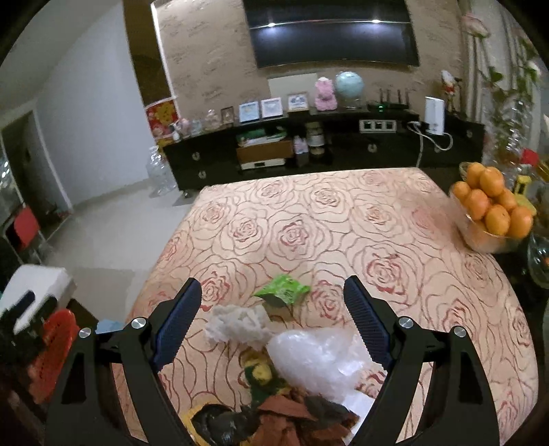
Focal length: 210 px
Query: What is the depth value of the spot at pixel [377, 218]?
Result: Approx. 367 mm
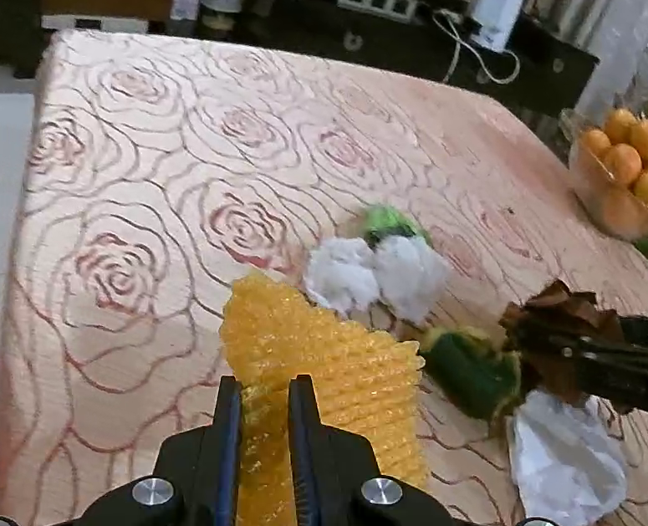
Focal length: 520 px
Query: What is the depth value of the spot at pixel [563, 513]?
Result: Approx. 238 mm
